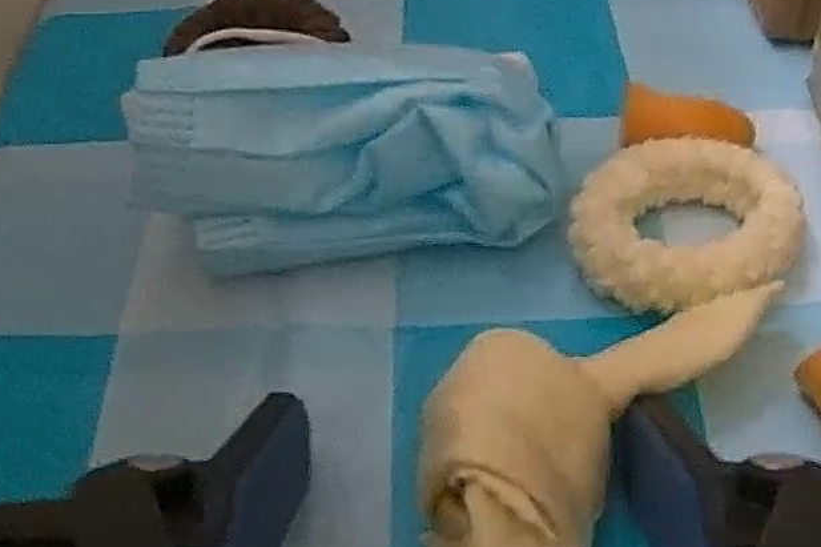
Operator: Could you tell me the width of the bundled blue mask in centimetres?
Robot: Approximately 4.2 cm
Operator: Is it the cream knotted cloth strip or the bundled blue mask that's closer to the camera?
Robot: The cream knotted cloth strip
Operator: What distance is there between the bundled blue mask at (298, 156) and the cream knotted cloth strip at (520, 419) in centimetres?
Robot: Approximately 6.9 cm
